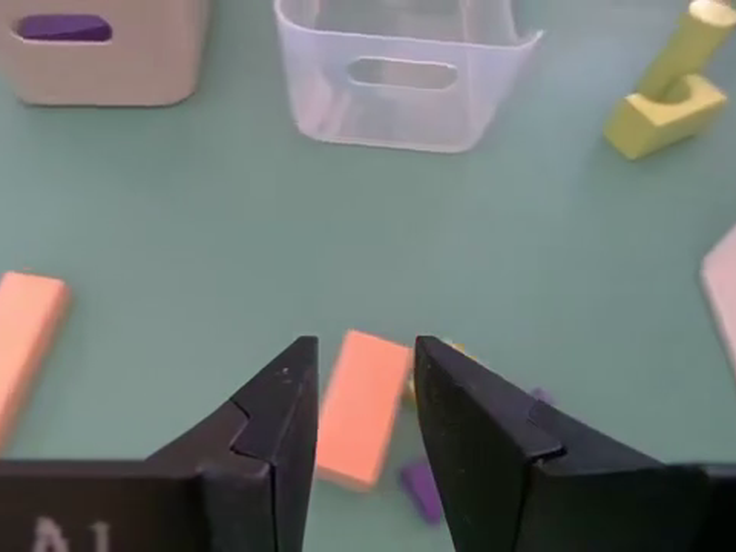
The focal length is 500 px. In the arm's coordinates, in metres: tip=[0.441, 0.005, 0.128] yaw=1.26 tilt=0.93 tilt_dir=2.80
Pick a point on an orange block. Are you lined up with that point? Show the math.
Orange block: at (361, 402)
Going straight down, the gripper lands at: (338, 467)
Offset right in the picture ≈ 0.010 m
Offset up in the picture ≈ 0.025 m
Picture right, in the arm's axes = (cos(yaw), sin(yaw)) = (cos(1.26), sin(1.26)) = (0.306, 0.952)
Picture up, in the arm's axes = (-sin(yaw), cos(yaw)) = (-0.952, 0.306)
Move = offset right × picture right + offset up × picture up = 0.010 × (0.306, 0.952) + 0.025 × (-0.952, 0.306) = (-0.021, 0.017) m
Goal = tip + move = (0.441, 0.005) + (-0.021, 0.017) = (0.420, 0.022) m
Length of the move = √((-0.021)² + 0.017²) = 0.027 m
Lined up (within 0.02 m)? 0.027 ≥ 0.02, so no
